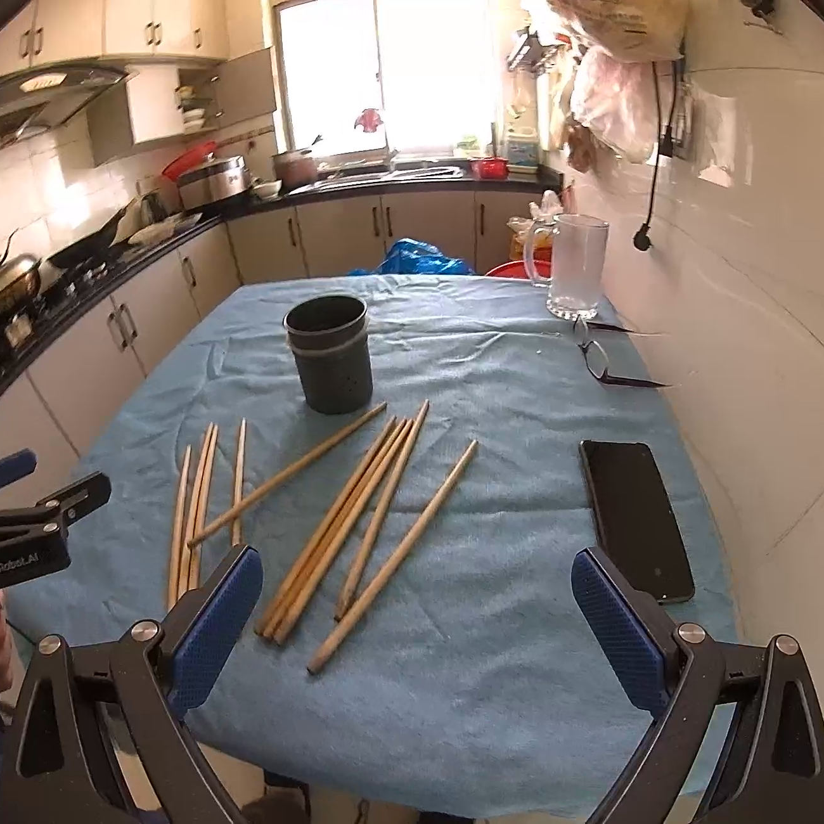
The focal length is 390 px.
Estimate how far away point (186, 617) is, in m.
0.072
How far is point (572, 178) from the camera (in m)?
1.031
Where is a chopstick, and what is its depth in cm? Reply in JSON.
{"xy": [341, 630], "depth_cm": 22.8}
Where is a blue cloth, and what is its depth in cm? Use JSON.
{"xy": [475, 696], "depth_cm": 19.8}
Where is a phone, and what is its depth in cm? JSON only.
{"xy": [633, 516], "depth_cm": 27.6}
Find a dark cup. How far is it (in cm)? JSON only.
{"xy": [330, 350], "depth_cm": 33.9}
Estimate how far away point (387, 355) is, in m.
0.472
